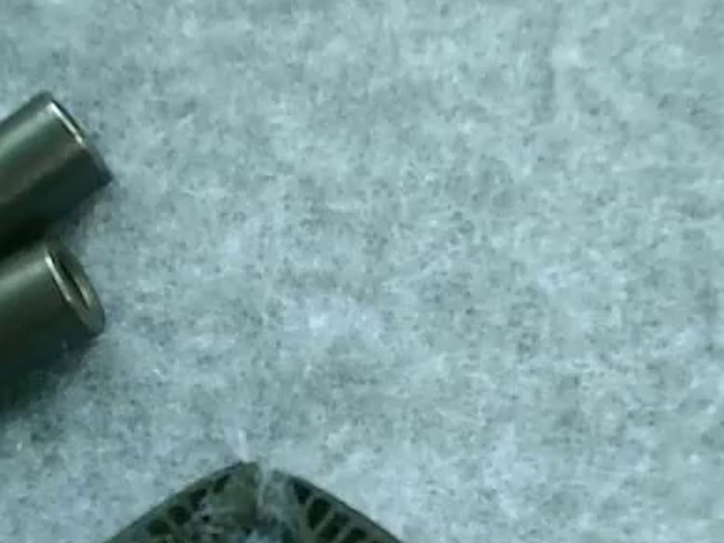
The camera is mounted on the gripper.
Question: In three-dimensional space, how far apart are the surface at column 334, row 390 and the surface at column 163, row 314 (inches)? Number only.
Answer: 1.3

Question: Estimate, in the real 3D scene, the distance from the surface at column 474, row 333 to the surface at column 43, row 96. In inches, please. Number only.
Answer: 3.1

Question: Depth estimate for the surface at column 474, row 333, please. In inches, please. Number only.
Answer: 5.5

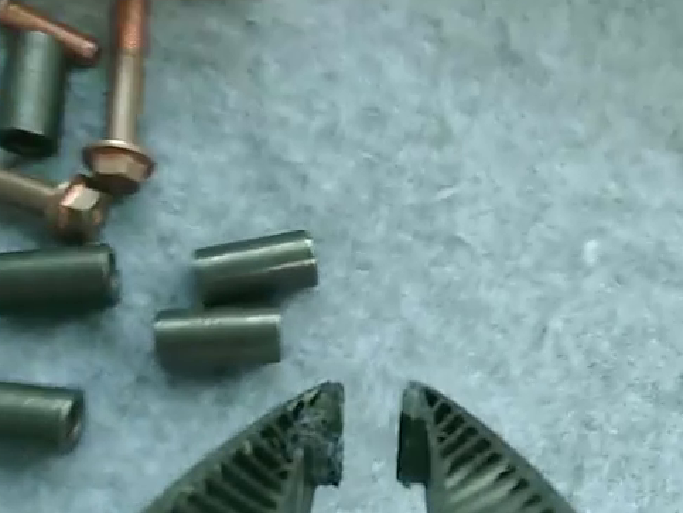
Question: In three-dimensional space, how far apart are the surface at column 410, row 332 and the surface at column 204, row 223 (inches)? Number only.
Answer: 2.9

Question: Estimate, in the real 3D scene, the distance from the surface at column 366, row 185 to the surface at column 125, row 95. In inches, please. Number only.
Answer: 3.2

Question: Depth estimate for the surface at column 204, row 223, please. In inches, please. Number only.
Answer: 8.1

